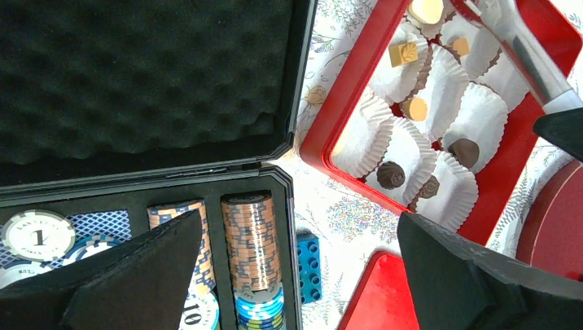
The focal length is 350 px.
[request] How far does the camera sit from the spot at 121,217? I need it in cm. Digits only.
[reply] 25.4
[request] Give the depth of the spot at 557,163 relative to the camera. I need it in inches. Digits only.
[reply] 17.5
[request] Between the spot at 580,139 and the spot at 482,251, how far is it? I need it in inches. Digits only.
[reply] 7.7
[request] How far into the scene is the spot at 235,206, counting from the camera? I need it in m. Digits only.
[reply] 0.255
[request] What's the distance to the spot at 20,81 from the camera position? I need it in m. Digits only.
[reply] 0.199
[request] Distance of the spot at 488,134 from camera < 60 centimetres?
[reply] Yes
